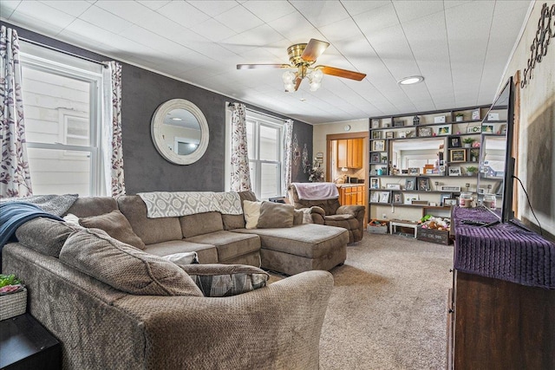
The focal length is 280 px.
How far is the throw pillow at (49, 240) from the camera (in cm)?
118.8
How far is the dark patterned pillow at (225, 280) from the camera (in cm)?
99.1
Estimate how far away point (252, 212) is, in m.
3.727
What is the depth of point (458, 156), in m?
5.160
